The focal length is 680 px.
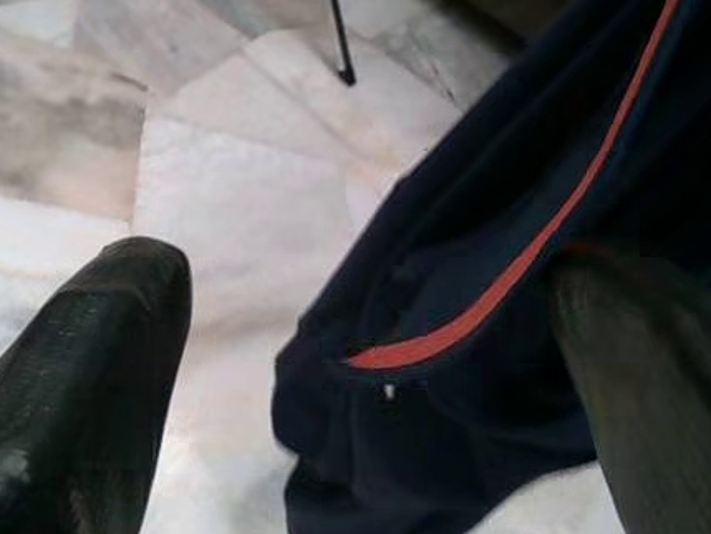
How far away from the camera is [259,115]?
3.622ft

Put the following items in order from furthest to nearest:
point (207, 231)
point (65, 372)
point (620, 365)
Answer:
point (207, 231)
point (620, 365)
point (65, 372)

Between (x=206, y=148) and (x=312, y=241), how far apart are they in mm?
235

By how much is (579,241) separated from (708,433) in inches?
1.47

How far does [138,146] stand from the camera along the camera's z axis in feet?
3.300

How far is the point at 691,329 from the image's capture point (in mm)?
73

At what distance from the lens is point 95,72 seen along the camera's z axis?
108.1cm

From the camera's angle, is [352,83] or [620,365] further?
[352,83]

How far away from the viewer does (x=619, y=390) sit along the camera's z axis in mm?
83

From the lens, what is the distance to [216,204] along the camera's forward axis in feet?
3.199

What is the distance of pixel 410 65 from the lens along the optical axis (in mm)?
1274

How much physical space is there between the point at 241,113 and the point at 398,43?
0.392m

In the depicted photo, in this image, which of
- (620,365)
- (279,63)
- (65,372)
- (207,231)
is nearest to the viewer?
(65,372)

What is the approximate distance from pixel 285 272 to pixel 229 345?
0.138 metres

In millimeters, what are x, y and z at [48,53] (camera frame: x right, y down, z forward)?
(-516, -358, 1080)

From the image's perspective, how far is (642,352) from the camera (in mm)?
78

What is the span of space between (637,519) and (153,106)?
1085 mm

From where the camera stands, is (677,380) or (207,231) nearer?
(677,380)

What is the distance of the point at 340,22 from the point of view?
1.148m

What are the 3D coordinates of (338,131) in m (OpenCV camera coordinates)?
(-0.029, -0.229, 1.122)

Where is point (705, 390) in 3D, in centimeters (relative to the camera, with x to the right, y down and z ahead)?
(3.4, 1.2, 6.8)

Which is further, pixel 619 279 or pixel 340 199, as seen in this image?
pixel 340 199

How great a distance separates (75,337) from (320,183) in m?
0.989
